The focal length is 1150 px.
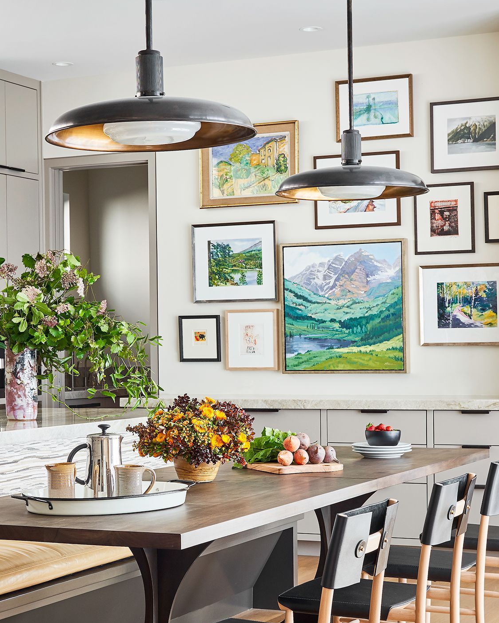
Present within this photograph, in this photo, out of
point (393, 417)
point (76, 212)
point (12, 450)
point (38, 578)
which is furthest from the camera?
point (76, 212)

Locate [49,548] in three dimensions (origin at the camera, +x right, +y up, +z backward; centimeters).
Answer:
(-64, -76, -366)

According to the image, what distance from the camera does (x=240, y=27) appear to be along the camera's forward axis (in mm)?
6200

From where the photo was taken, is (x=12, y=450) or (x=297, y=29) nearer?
(x=12, y=450)

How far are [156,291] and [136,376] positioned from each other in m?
2.70

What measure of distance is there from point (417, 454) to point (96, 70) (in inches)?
148

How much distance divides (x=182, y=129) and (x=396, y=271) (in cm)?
371

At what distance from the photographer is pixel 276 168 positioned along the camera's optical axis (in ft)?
22.4

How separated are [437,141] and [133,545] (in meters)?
4.38

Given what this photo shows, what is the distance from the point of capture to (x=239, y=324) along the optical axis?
6892 mm

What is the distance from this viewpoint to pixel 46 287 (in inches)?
166

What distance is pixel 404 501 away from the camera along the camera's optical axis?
6.07 metres

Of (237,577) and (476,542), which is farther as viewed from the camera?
(237,577)

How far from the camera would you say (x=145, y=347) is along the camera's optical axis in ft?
23.8

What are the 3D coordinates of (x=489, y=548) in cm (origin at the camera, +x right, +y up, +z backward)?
(96, -95, -461)

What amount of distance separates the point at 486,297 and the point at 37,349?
2.94m

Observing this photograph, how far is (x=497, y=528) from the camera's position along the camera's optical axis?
4487 mm

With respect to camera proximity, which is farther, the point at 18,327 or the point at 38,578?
the point at 18,327

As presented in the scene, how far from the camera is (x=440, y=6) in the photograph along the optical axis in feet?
19.3

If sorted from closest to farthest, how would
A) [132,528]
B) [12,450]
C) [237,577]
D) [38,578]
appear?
[132,528]
[38,578]
[12,450]
[237,577]

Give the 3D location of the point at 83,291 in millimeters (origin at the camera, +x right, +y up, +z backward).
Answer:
(-626, 77, -4332)

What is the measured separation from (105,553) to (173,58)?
3.87 m

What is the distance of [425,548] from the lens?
318cm
